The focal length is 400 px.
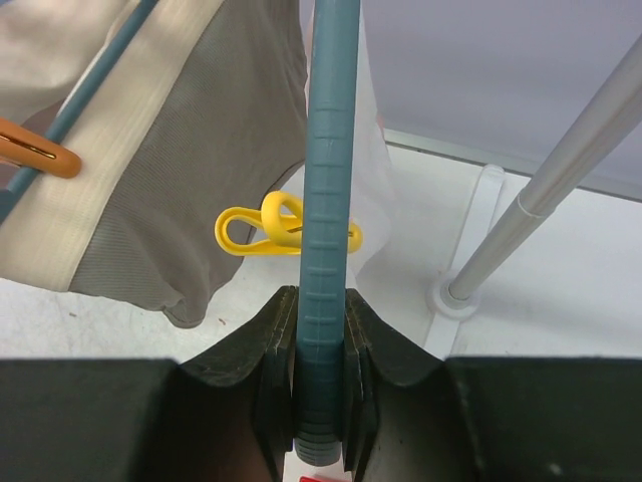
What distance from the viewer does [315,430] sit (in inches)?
3.79

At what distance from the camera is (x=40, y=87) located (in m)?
0.249

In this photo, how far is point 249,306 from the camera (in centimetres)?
49.1

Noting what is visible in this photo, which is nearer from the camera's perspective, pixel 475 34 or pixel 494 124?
pixel 475 34

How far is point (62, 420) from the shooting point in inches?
1.22

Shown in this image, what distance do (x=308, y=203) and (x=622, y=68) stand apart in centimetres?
14.5

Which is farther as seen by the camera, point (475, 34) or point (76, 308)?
point (76, 308)

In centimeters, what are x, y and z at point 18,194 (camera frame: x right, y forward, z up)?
(-13.0, 16.8, 2.0)

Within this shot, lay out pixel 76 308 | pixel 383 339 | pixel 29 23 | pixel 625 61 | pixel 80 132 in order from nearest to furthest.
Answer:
1. pixel 383 339
2. pixel 625 61
3. pixel 80 132
4. pixel 29 23
5. pixel 76 308

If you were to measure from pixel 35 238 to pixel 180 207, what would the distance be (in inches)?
3.04

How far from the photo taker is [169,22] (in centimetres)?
21.9

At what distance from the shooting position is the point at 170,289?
237 mm

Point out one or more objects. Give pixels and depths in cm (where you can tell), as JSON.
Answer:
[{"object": "teal hanger", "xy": [326, 181]}, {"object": "orange clip", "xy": [40, 156], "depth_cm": 16.5}, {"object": "yellow clip", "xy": [269, 233]}]

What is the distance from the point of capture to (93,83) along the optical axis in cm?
19.1

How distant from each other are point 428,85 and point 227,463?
0.507 meters

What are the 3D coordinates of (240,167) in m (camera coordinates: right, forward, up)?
(-0.059, 0.295, 0.054)

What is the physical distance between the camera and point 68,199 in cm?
17.5

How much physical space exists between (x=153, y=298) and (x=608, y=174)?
1.910 ft
